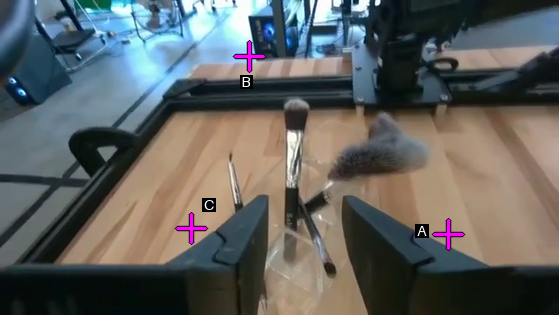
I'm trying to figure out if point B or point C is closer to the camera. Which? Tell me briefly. Closer: point C
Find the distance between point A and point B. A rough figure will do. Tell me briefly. Looks like 2.8m.
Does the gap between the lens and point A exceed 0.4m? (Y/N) N
